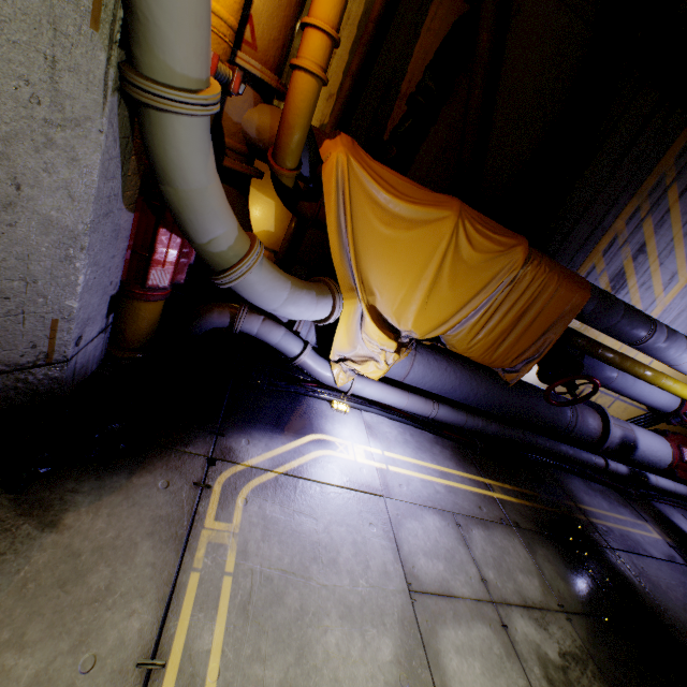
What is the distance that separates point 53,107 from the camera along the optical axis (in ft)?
4.98

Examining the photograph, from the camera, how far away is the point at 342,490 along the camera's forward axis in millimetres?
2855

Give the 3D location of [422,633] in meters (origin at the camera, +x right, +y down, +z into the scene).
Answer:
(0.49, 1.80, 2.13)

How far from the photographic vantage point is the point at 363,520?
2.68 m

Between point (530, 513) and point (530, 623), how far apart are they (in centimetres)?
141

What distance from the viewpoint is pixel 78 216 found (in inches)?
72.2

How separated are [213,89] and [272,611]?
2.81m

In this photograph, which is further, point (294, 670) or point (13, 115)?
point (294, 670)

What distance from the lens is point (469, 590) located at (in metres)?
2.56

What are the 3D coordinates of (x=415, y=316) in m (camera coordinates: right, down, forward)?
(0.86, -0.32, 4.06)

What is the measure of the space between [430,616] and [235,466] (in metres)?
1.67

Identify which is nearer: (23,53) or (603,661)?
(23,53)

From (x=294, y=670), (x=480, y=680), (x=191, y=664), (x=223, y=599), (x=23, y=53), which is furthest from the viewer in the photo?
(x=480, y=680)

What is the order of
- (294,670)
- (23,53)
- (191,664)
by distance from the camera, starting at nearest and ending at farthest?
(23,53) < (191,664) < (294,670)

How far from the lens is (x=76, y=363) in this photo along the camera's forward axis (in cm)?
239

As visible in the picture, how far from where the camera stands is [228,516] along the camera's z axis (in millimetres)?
2221

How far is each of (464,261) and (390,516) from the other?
2790mm

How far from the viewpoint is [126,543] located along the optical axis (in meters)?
1.84

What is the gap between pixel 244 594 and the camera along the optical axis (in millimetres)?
1887

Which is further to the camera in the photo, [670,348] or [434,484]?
[670,348]

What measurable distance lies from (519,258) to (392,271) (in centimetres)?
151

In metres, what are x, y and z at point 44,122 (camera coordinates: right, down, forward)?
(-1.33, -0.98, 1.52)

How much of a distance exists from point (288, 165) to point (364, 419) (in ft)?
8.87
